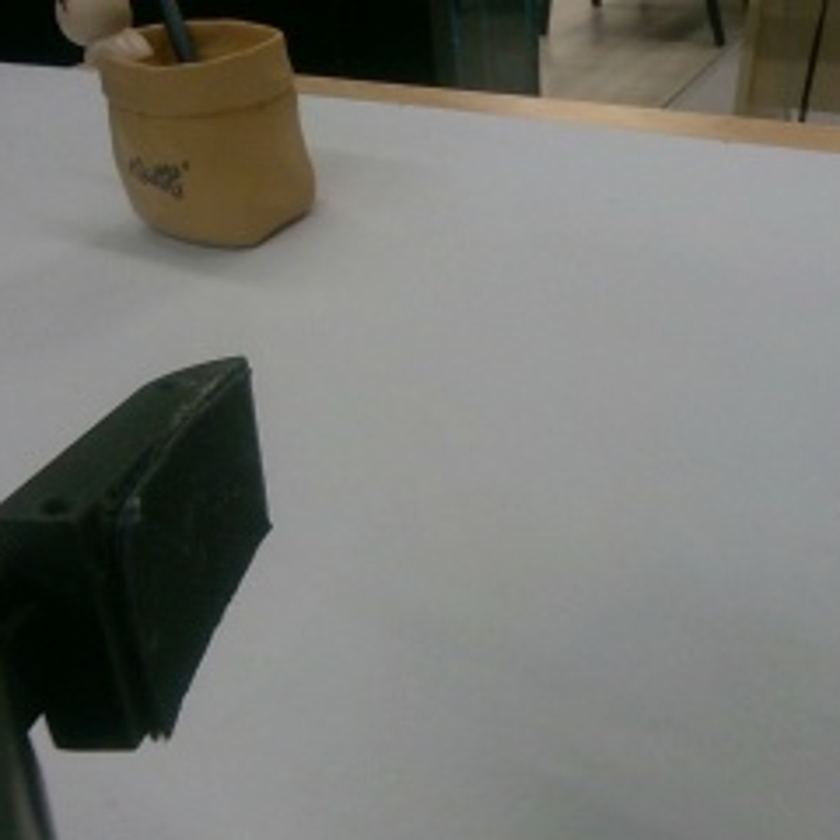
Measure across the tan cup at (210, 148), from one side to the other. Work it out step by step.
Actual span ≈ 7.2 cm
Edges: (192, 64), (231, 246)
Span in the image = √((231 - 192)² + (246 - 64)²) = 186 px
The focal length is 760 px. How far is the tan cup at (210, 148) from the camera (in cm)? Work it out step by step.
Depth = focal length × actual span / span in the image = 760 × 7.2 / 186 = 29.4 cm
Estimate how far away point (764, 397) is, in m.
0.23
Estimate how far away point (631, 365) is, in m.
0.25
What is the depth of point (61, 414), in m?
0.25
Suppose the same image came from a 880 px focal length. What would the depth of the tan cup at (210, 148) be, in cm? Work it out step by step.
Depth = focal length × actual span / span in the image = 880 × 7.2 / 186 = 34.1 cm
